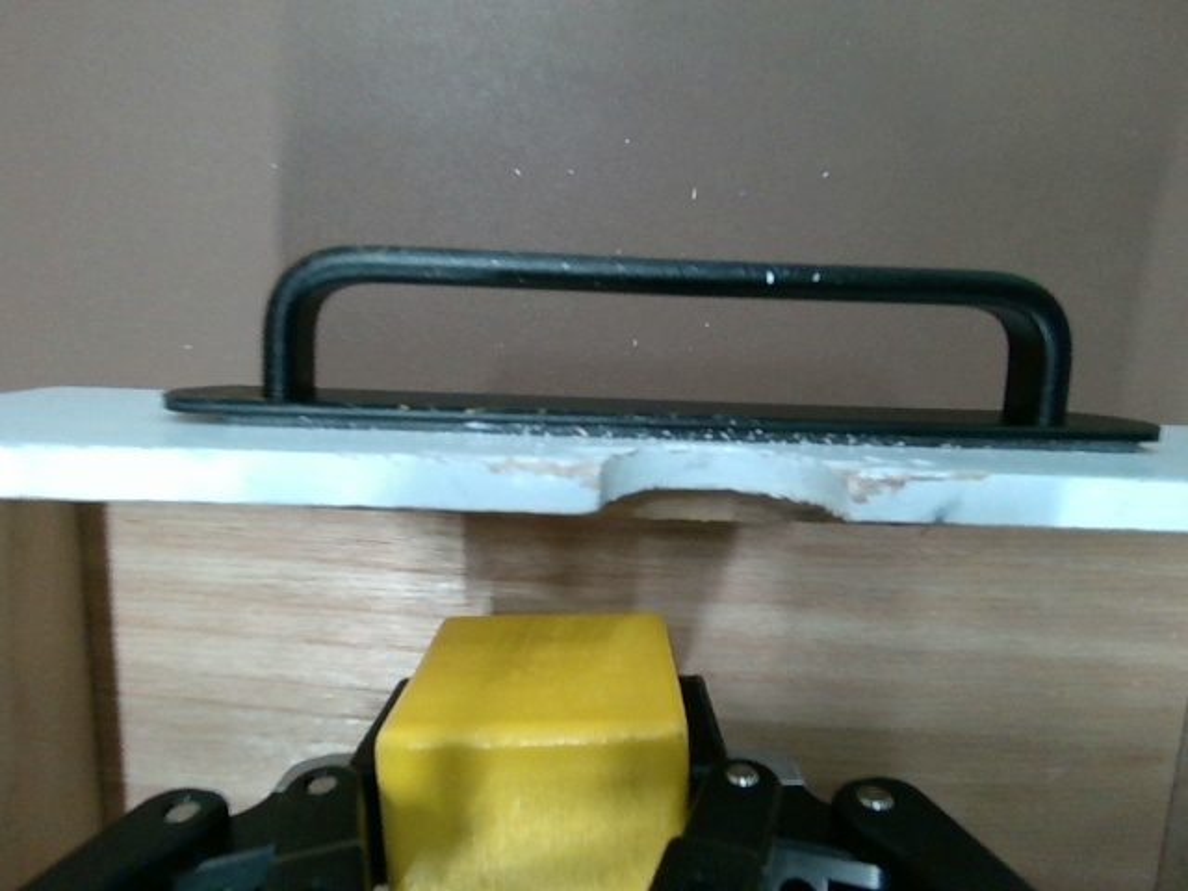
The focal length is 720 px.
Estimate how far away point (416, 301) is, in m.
0.291
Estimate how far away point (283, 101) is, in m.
0.275
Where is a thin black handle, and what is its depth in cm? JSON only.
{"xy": [1033, 320], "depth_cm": 14.3}
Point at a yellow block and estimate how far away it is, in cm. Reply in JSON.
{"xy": [533, 747], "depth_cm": 11.5}
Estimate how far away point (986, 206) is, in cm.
28.7
